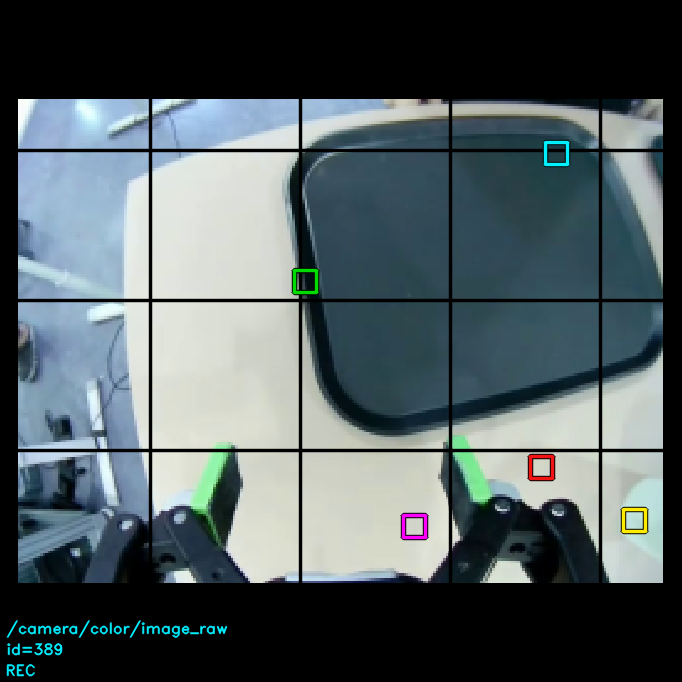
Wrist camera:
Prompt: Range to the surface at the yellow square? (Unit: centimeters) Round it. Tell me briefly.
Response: I'd say 25cm.

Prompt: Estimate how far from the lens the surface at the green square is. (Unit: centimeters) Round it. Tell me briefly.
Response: I'd say 28cm.

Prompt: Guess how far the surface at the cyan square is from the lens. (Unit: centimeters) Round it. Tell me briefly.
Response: Estimated at 29cm.

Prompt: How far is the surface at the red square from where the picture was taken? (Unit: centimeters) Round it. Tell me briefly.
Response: Somewhere near 27cm.

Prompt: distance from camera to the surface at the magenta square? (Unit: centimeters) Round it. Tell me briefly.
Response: Looks like 27cm.

